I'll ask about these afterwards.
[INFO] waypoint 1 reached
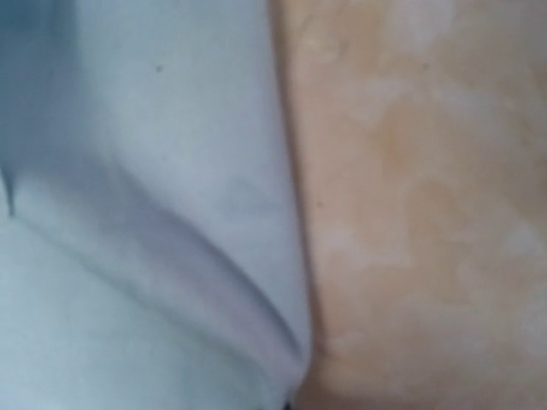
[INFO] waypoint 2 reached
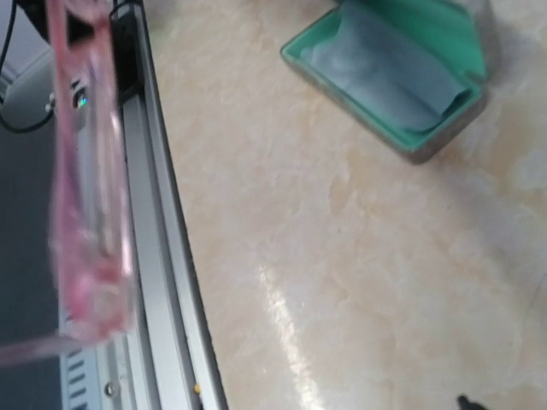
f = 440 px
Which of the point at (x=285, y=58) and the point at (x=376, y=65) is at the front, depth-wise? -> the point at (x=376, y=65)
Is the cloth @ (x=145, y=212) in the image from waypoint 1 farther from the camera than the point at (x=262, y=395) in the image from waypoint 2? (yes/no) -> no
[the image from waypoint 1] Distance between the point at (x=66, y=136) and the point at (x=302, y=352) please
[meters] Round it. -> about 0.07 metres
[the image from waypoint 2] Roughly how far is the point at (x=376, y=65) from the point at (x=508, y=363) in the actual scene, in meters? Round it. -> about 0.21 metres
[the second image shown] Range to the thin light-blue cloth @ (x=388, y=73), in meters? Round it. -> about 0.29 metres
